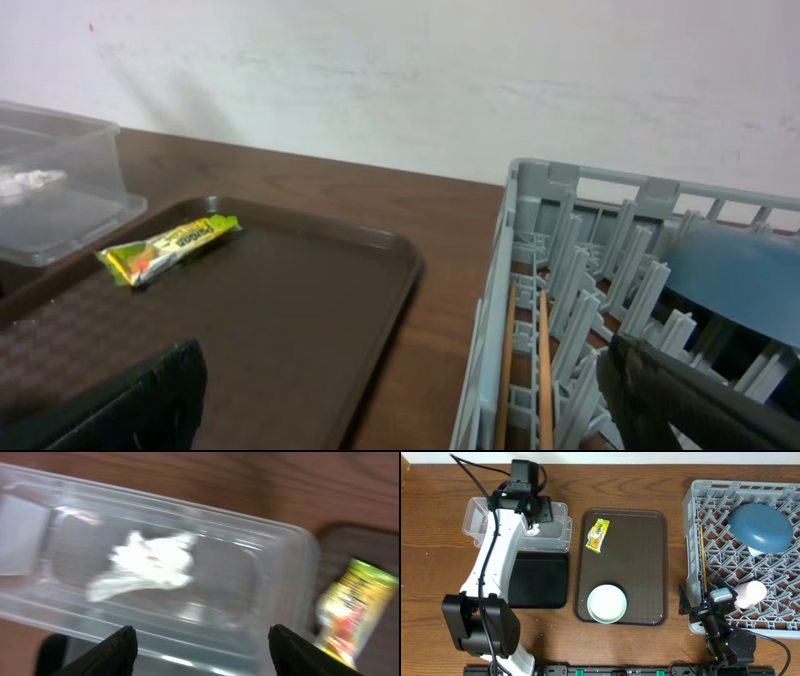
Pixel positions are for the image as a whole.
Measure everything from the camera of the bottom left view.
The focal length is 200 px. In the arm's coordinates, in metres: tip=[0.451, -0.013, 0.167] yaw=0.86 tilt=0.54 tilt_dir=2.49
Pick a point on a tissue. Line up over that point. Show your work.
Tissue: at (146, 564)
Spot straight below the gripper: (205, 601)
Offset right in the image ≈ -0.077 m
Offset up in the image ≈ 0.047 m
Image right, in the arm's axes = (cos(yaw), sin(yaw)) = (cos(0.86), sin(0.86)) = (0.652, 0.758)
Image up, in the arm's axes = (-sin(yaw), cos(yaw)) = (-0.758, 0.652)
Move = offset right × image right + offset up × image up = -0.077 × (0.652, 0.758) + 0.047 × (-0.758, 0.652) = (-0.086, -0.028) m
Target = tip + move = (0.451, -0.013) + (-0.086, -0.028) = (0.365, -0.041) m
Length of the move = √((-0.086)² + (-0.028)²) = 0.090 m
Lined up already (within 0.02 m)? 0.090 ≥ 0.02, so no
